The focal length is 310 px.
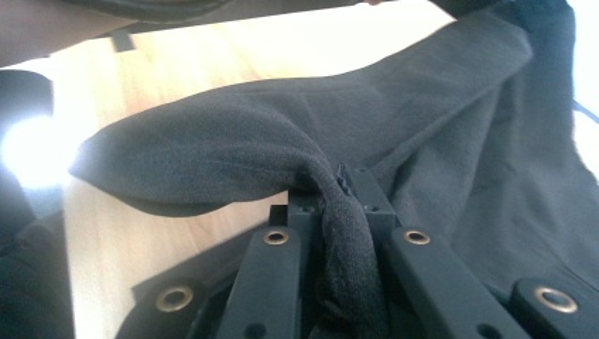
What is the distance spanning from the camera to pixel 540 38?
0.27 metres

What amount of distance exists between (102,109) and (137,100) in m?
0.03

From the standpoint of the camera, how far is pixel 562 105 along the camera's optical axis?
0.917ft

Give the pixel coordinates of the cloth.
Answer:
(338, 212)

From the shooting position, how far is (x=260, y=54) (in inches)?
15.95

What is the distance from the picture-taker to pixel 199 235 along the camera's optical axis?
9.50 inches

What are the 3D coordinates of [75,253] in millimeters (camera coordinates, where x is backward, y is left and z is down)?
(-222, 163, 62)

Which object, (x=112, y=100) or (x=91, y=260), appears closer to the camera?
(x=91, y=260)

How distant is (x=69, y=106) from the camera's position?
306 millimetres

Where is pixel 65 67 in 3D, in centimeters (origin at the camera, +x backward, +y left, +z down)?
(-33.9, 25.9, -11.4)

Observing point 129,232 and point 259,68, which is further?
point 259,68

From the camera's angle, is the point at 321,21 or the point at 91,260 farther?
the point at 321,21

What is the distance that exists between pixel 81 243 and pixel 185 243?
76 millimetres

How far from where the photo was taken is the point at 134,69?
35.2 cm

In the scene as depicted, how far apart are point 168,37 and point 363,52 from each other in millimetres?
266

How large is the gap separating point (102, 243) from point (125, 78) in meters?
0.20

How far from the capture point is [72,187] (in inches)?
9.97

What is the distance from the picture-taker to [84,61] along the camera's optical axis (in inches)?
13.75
